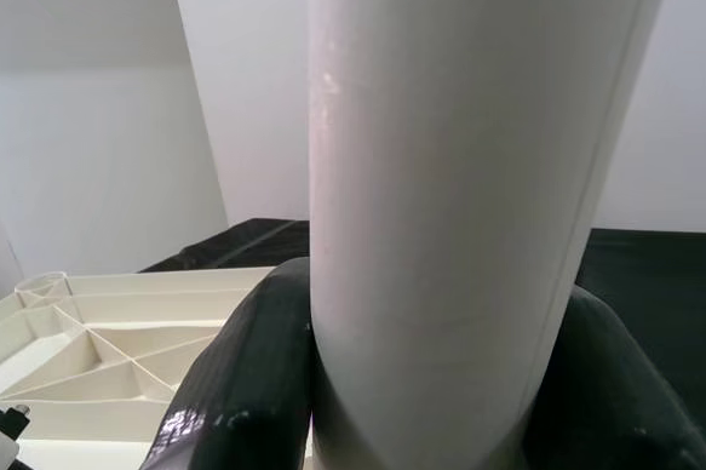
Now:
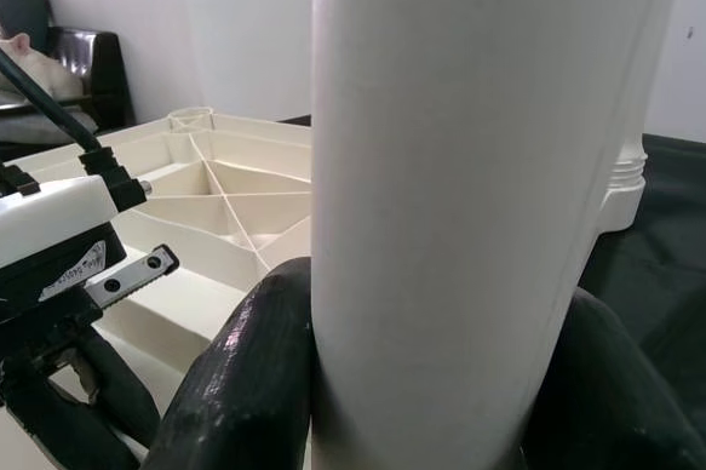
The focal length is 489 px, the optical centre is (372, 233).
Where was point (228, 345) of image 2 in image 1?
on the gripper
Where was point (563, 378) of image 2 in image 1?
on the gripper
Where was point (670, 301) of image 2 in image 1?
hidden
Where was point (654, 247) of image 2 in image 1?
hidden
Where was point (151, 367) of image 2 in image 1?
out of view
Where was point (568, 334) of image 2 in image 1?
on the gripper
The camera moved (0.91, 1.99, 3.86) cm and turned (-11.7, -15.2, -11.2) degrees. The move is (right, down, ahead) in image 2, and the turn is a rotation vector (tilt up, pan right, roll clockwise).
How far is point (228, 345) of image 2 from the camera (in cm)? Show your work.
Match in image 1: it moves with the camera, so can't triangulate
Depth ≈ 6.1 cm
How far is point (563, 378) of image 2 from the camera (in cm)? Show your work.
Match in image 1: it moves with the camera, so can't triangulate
Depth ≈ 6.3 cm
